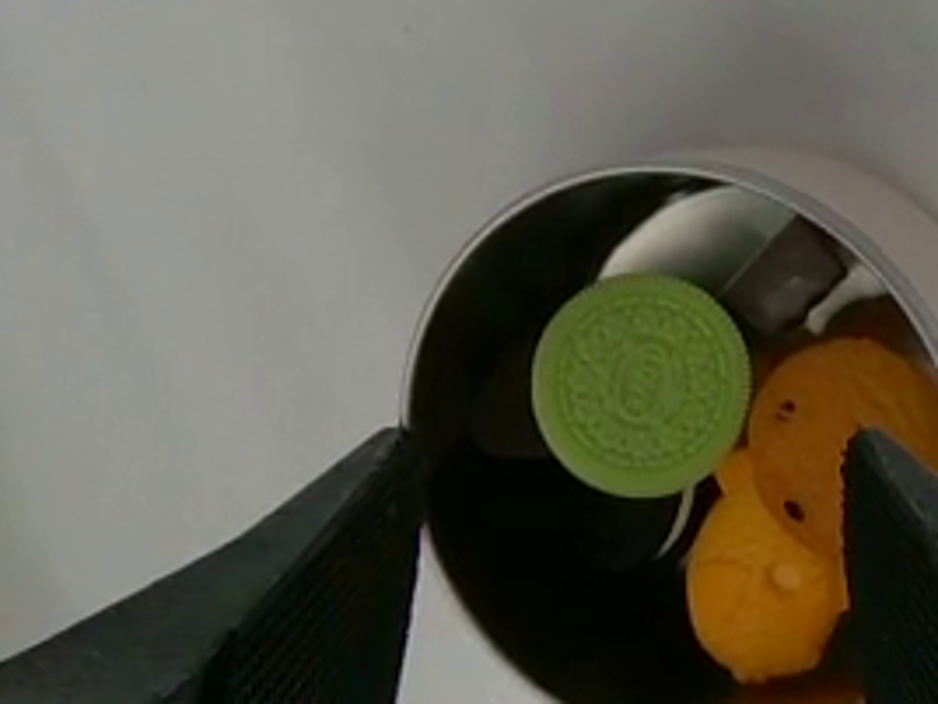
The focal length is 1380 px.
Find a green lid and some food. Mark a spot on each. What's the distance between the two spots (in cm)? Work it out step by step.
Green lid: pixel (638, 362), depth ≈ 27.5 cm
Food: pixel (764, 590), depth ≈ 27.5 cm
Gap in the image plane ≈ 5.2 cm
Depth gap = 27.5 - 27.5 = 0.0 cm
Straight-line distance = sqrt(gap in the image plane^2 + depth gap^2) = sqrt(5.2^2 + 0.0^2) = 5.2 cm
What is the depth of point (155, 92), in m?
0.369
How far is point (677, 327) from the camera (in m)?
0.275
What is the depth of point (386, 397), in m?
0.354
